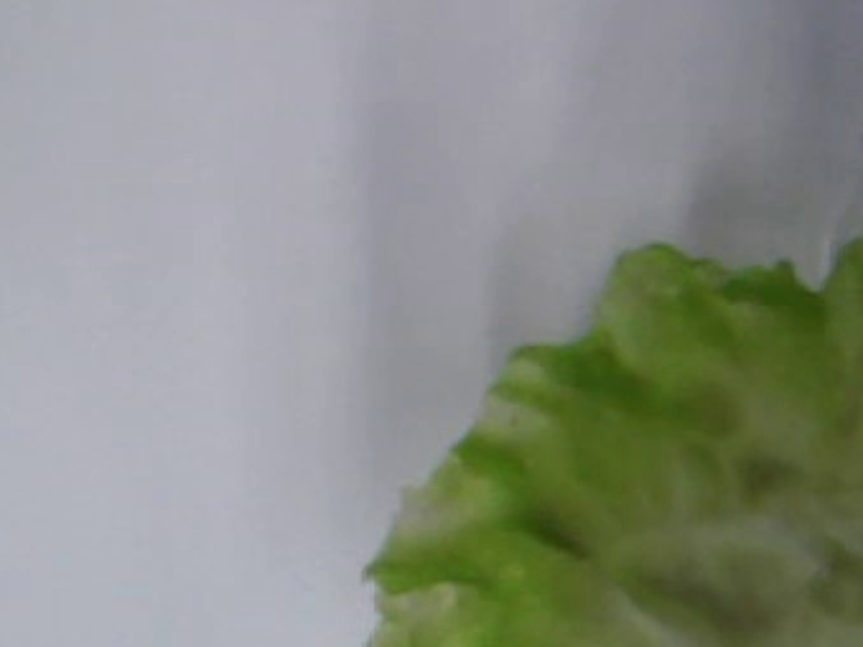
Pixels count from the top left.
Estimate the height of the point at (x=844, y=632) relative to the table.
about 5.8 cm
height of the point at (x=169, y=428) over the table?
about 0.0 cm
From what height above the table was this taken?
about 19.2 cm
